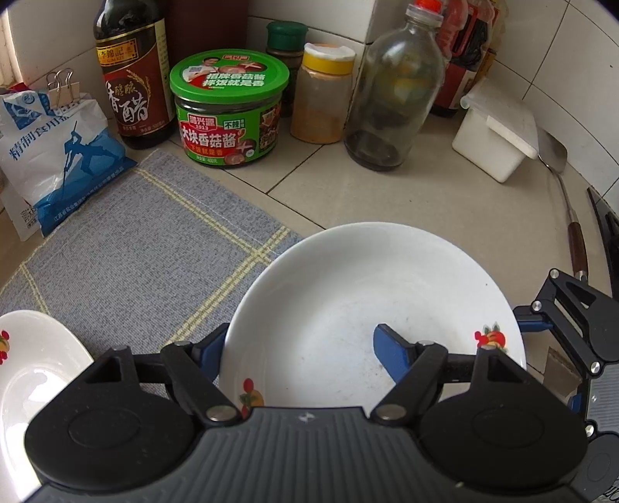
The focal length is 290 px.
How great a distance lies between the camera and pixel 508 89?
44.0 cm

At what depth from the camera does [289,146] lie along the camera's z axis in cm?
27.1

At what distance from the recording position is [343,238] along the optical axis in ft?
0.522

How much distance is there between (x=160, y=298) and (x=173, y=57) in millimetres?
228

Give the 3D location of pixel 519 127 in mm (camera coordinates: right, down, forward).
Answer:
(265, -163, 255)

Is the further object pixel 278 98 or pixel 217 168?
pixel 217 168

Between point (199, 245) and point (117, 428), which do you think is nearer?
point (117, 428)

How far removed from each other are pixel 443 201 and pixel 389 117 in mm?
104

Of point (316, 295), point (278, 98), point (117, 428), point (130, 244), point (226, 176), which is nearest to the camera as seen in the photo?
point (117, 428)

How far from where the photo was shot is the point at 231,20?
22.3 cm

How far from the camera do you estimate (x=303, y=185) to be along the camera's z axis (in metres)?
0.244

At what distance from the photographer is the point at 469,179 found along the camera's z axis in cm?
29.2

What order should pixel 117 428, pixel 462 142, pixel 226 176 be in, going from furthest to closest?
pixel 462 142
pixel 226 176
pixel 117 428

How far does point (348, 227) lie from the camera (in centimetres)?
15.8

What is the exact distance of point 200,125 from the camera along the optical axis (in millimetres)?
203

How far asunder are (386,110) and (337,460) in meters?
0.241

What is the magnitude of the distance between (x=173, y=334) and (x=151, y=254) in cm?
6.4

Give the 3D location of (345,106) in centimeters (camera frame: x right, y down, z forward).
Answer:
(3.8, -14.6, 24.7)

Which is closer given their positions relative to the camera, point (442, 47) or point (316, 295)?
point (316, 295)

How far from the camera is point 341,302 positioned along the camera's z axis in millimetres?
164

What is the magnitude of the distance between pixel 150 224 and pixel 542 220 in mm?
447

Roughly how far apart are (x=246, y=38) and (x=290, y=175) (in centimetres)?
19.3

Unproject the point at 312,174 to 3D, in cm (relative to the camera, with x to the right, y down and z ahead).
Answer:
(0.6, -7.7, 25.3)
